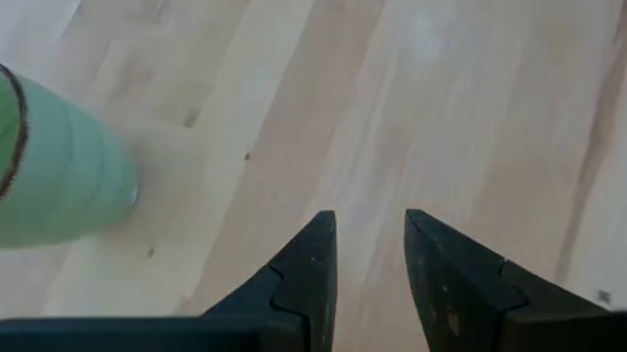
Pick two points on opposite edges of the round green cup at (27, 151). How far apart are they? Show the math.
Real size ≈ 7.9 cm
Edge pixels: (27, 79), (27, 245)
Apparent size = 245 - 79 = 166 px
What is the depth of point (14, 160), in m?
0.170
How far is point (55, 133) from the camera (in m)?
0.190
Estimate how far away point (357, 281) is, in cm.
23.1
